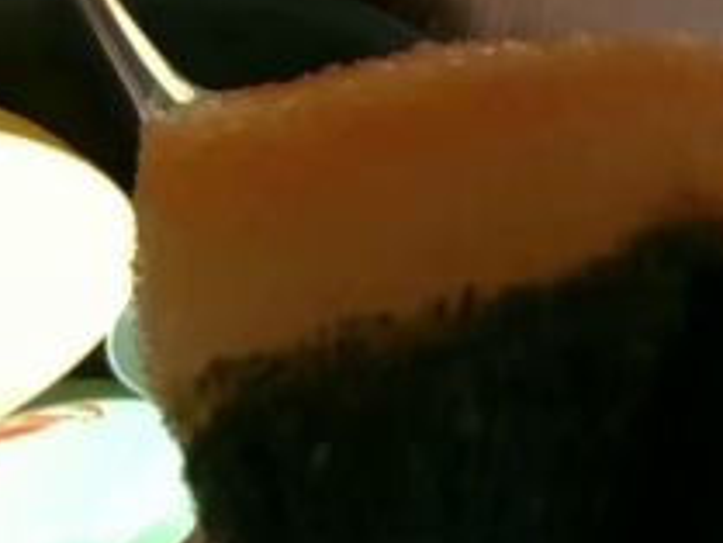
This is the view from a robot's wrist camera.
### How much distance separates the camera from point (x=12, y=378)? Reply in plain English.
40.6 cm.

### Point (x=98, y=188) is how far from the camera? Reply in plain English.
33.5 cm from the camera.

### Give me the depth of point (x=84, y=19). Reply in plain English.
29.9 cm or so.

